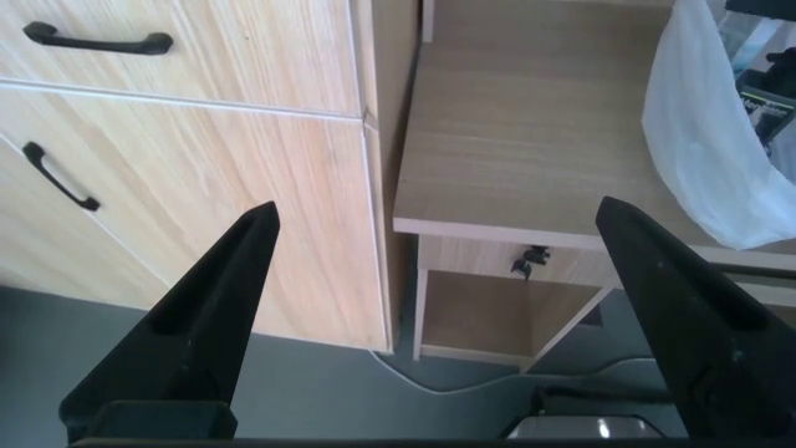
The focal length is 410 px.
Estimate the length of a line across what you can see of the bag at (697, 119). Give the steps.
Real span ≈ 25.0 cm
Edges: (659, 40), (759, 247)
Span in the image = √((759 − 659)² + (247 − 40)²) = 230 px
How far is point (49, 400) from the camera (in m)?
1.07
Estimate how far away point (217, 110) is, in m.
0.39
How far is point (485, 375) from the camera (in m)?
1.07
